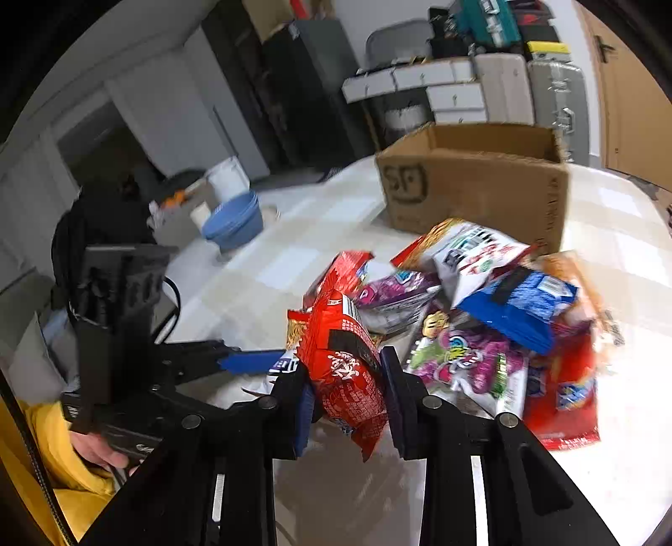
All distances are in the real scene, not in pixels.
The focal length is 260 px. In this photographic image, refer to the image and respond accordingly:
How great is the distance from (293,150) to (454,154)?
2.759 meters

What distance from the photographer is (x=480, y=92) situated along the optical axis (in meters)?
1.105

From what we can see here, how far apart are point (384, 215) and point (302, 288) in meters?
0.166

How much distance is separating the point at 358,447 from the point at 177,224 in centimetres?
133.5

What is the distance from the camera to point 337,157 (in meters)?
2.204

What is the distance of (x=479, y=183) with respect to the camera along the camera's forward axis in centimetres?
19.7

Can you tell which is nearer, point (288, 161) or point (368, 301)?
point (368, 301)

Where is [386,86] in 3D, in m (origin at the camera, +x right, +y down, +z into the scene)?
(0.273, -1.456, 1.391)

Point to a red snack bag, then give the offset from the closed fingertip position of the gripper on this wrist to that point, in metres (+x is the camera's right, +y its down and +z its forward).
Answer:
(348, 370), offset (-0.001, -0.006, -0.032)

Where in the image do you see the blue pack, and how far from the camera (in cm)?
(521, 311), 13.6 cm

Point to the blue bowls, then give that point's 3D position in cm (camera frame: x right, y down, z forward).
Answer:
(233,222), at (-27.3, -16.5, 55.8)

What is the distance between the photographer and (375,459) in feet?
0.502

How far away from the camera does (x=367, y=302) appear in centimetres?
19.3

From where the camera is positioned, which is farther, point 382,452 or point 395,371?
point 382,452

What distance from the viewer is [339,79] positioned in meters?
1.664

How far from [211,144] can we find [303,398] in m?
3.896

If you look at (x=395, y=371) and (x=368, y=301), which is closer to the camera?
(x=395, y=371)

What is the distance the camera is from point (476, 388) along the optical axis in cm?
13.0

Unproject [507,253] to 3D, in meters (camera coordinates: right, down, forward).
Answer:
(0.121, -0.029, 0.168)

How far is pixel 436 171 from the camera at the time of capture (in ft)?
0.718
